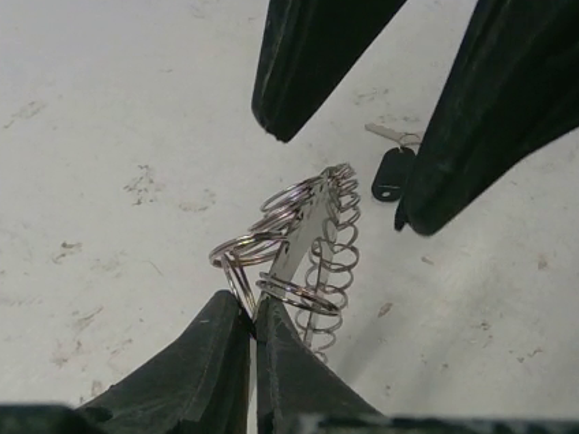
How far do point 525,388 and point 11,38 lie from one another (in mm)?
526

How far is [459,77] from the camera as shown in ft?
0.355

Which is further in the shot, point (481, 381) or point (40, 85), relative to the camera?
point (40, 85)

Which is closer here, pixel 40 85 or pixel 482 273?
pixel 482 273

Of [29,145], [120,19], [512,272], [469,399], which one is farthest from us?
[120,19]

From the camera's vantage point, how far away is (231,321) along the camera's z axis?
0.391 ft

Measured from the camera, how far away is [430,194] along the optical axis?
11.5 centimetres

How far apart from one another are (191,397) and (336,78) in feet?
0.312

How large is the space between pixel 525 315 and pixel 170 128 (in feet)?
0.920

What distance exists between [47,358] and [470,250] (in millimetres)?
257

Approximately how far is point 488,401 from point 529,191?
0.146 m

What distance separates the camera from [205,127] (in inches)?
17.61

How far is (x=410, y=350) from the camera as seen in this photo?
0.319 meters

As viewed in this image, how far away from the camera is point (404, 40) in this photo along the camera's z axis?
49.0 centimetres

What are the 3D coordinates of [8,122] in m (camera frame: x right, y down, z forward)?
(-0.229, -0.077, 0.476)

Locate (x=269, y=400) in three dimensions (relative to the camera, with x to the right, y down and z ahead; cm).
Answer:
(-0.3, 2.5, 8.1)

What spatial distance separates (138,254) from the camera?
1.239 ft

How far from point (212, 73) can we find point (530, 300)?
0.302 metres

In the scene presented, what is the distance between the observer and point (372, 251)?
1.187ft

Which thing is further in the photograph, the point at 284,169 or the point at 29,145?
the point at 29,145

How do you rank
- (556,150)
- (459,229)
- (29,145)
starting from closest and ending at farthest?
(459,229) < (556,150) < (29,145)

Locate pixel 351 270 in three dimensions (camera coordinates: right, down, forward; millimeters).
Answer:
(37, 32, 352)

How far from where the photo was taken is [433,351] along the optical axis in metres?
0.317
